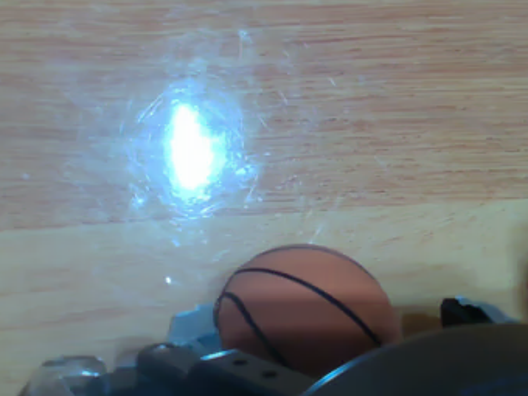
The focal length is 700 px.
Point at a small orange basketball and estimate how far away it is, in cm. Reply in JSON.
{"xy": [306, 316], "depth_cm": 23.7}
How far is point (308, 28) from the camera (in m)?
0.27
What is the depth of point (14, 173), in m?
0.27
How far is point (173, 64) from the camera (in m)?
0.27
